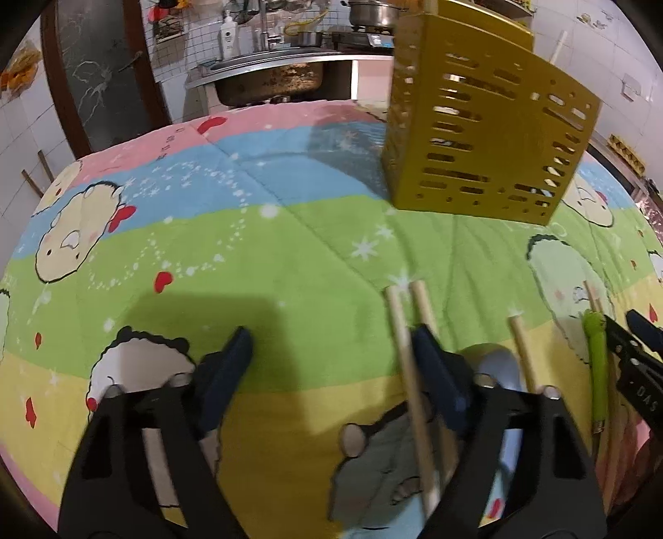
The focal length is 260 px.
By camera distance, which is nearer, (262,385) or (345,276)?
(262,385)

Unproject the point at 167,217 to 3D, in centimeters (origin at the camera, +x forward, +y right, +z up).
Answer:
(16.1, -12.3, 3.5)

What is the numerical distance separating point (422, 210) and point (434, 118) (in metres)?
0.067

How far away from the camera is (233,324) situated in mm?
118

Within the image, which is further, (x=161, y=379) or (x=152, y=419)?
(x=161, y=379)

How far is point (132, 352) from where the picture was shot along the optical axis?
0.104 meters

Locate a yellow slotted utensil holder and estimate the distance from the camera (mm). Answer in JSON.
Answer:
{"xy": [485, 145], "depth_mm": 125}

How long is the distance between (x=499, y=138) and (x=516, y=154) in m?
0.020

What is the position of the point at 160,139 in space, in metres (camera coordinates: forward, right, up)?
(0.252, -0.226, 0.165)

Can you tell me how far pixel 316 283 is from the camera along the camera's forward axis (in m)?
0.133

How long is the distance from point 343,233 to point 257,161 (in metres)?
0.106

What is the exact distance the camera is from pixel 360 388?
0.102m

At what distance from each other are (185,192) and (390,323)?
0.589 ft

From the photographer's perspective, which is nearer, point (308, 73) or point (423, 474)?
point (423, 474)

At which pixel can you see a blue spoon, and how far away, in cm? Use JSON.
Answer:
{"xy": [497, 365], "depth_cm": 9.2}

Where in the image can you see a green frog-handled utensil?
(597, 365)

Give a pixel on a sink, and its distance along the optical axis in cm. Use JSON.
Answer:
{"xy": [269, 78], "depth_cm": 74.0}

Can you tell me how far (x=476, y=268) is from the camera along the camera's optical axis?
136mm

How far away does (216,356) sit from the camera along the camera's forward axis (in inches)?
3.35

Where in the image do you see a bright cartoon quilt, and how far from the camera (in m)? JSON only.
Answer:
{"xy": [248, 248], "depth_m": 0.145}

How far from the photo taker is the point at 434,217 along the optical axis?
0.165 metres

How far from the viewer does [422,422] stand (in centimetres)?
9.1
